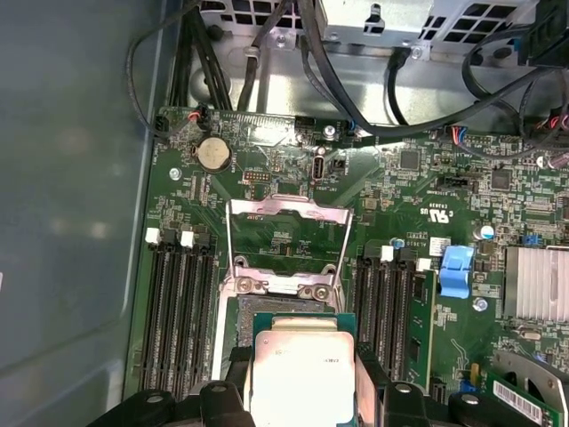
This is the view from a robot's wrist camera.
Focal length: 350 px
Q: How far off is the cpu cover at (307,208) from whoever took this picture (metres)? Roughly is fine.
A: 0.22
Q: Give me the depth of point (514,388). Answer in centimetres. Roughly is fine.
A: 17
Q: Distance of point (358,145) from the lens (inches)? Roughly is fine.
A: 9
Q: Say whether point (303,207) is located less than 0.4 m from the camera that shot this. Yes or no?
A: yes
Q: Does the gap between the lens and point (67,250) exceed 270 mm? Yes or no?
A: no
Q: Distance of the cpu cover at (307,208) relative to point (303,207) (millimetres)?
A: 2
